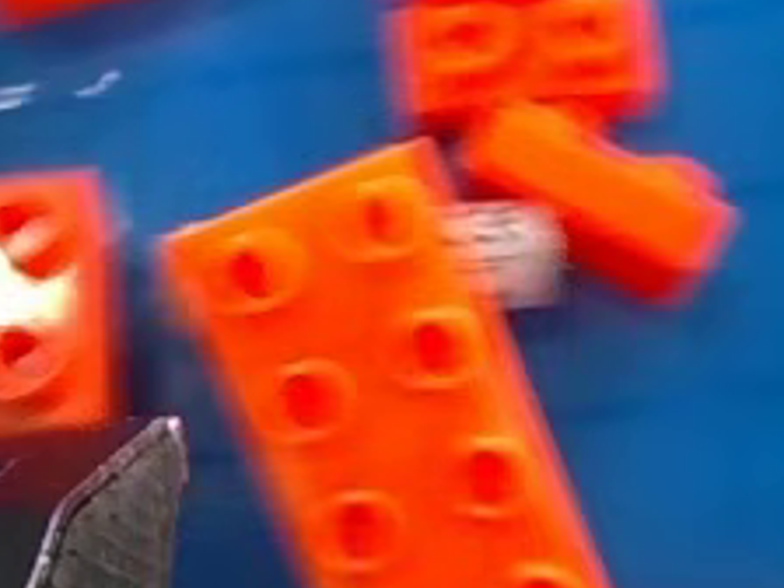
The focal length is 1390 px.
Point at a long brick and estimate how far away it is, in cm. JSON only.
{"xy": [383, 428], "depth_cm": 15.0}
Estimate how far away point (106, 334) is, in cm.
15.5
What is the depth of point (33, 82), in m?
0.181
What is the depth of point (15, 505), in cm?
7.7
